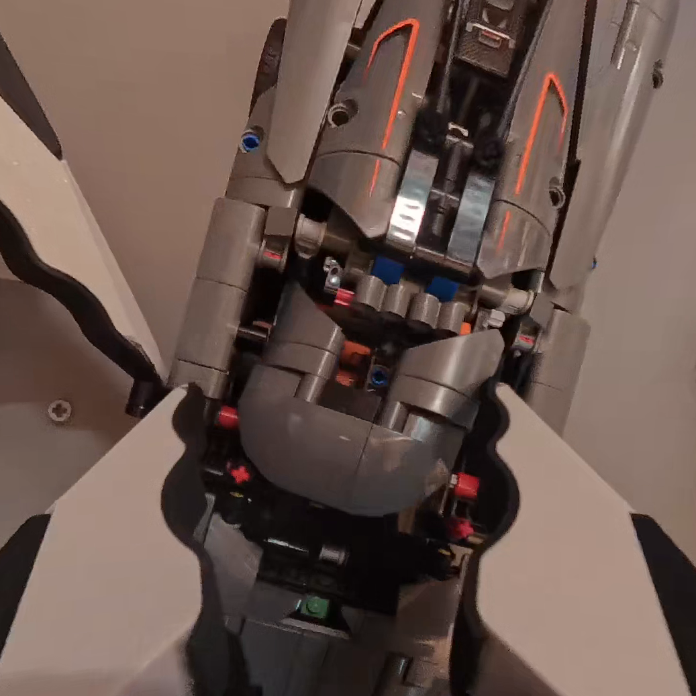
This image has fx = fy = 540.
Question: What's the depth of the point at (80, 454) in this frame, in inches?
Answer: 7.3 in

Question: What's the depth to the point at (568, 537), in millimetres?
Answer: 81 mm

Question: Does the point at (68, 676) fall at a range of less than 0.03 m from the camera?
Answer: no

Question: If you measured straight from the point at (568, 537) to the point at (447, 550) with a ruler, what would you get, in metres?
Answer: 0.067 m

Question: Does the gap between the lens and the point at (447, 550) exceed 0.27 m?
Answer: no

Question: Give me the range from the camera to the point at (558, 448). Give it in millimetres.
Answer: 103 mm

